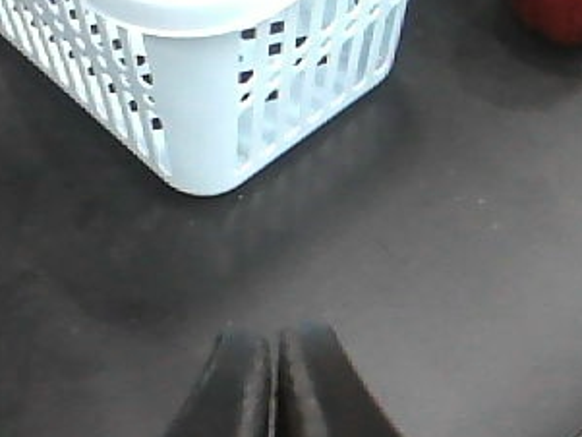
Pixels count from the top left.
So how far away from us is pixel (418,354) in this picture? Answer: Approx. 42.2 centimetres.
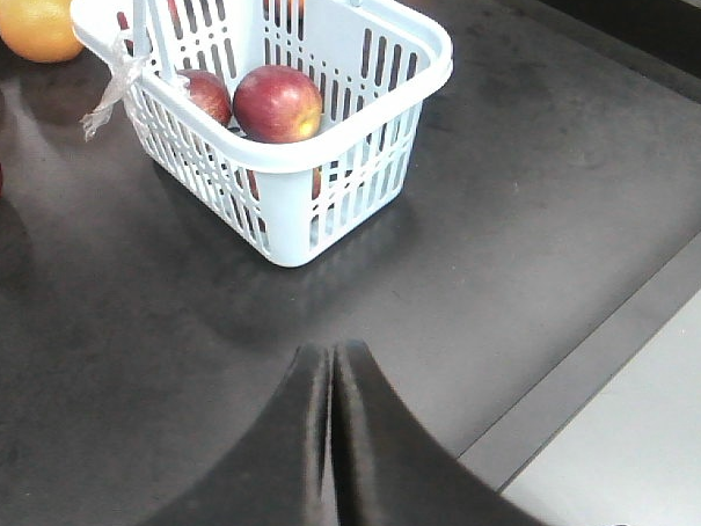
So how far away from us is pixel (518,246) in this picture? Answer: Approx. 49.1 centimetres.
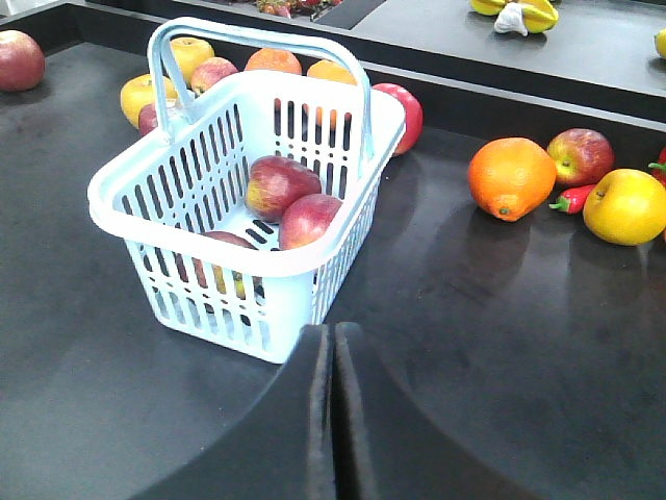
So how far away from us is pixel (90,385) in this picture? Answer: Approx. 43.1 centimetres.
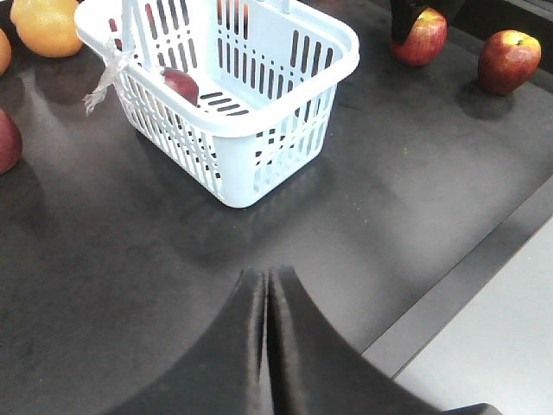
So how far away from us is pixel (487,111) in this picture? Answer: Approx. 57.7 centimetres.
